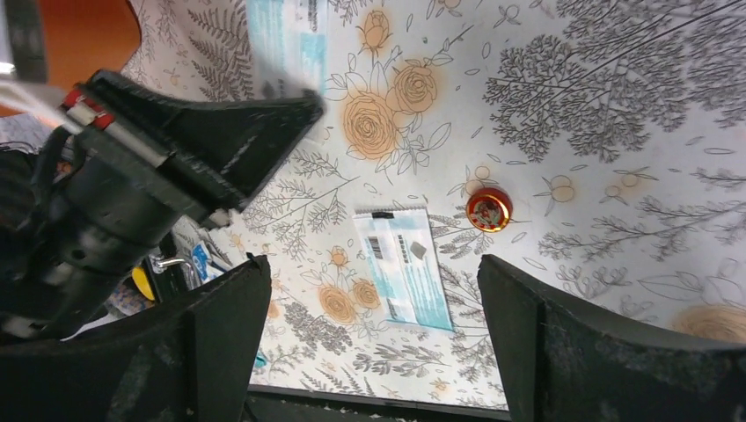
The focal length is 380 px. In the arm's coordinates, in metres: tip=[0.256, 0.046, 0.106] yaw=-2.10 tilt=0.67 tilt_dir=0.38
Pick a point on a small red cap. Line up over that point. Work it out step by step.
Small red cap: pixel (488, 206)
Where the gripper would land: (465, 178)
Offset right in the image ≈ 0.018 m
Offset up in the image ≈ -0.010 m
Image right, in the arm's axes = (cos(yaw), sin(yaw)) = (cos(-2.10), sin(-2.10)) = (-0.505, -0.863)
Image up, in the arm's axes = (-sin(yaw), cos(yaw)) = (0.863, -0.505)
Move = offset right × image right + offset up × image up = 0.018 × (-0.505, -0.863) + (-0.010) × (0.863, -0.505) = (-0.018, -0.010) m
New position = tip + move = (0.256, 0.046) + (-0.018, -0.010) = (0.238, 0.036) m
Distance to move = √((-0.018)² + (-0.010)²) = 0.021 m
Already lined up (within 0.02 m)? 0.021 ≥ 0.02, so no
